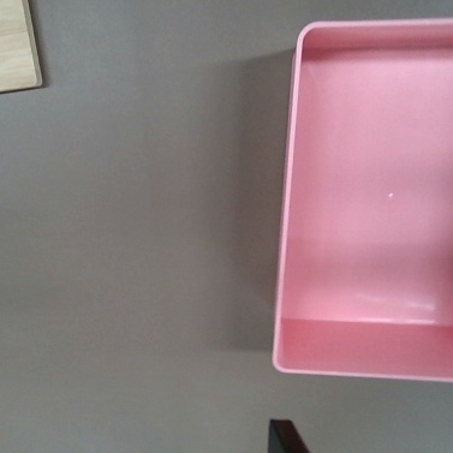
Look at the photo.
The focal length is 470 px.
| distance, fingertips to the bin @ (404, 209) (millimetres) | 441 |
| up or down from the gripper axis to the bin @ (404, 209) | up |
